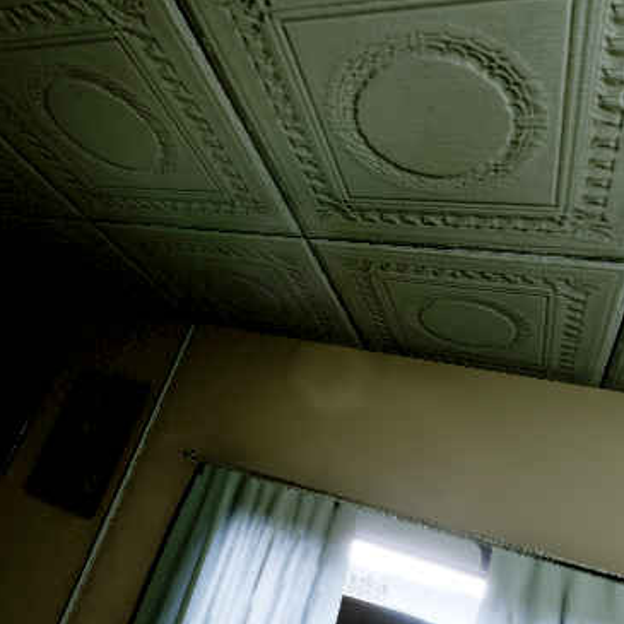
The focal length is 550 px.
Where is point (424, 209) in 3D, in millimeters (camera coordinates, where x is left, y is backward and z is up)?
(-315, -1536, 285)

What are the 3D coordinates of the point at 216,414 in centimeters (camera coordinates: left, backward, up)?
(48, -271, -51)

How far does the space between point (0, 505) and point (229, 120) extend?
8.20 feet

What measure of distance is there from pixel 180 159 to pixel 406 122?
75 centimetres

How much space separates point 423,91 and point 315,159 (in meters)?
0.39

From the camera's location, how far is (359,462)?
2.36 meters

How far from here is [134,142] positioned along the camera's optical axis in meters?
1.69

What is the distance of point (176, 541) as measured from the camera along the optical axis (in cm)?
239

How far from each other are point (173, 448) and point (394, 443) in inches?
43.2

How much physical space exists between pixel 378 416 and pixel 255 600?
0.91 meters

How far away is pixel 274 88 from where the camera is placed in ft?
4.30

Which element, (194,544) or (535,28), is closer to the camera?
(535,28)

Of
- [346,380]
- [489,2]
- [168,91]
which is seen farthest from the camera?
[346,380]

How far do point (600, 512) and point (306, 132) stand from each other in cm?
171

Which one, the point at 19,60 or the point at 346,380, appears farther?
the point at 346,380

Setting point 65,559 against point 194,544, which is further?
point 65,559

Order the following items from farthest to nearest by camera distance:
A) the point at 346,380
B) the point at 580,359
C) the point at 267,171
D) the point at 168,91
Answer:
the point at 346,380, the point at 580,359, the point at 267,171, the point at 168,91

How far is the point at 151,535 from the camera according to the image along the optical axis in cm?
250

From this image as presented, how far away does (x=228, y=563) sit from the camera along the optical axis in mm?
2271

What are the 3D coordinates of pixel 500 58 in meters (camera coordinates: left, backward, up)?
(-0.36, -1.06, 0.48)

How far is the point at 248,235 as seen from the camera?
1977 mm

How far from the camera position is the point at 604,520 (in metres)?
1.97

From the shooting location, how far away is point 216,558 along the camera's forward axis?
2293mm
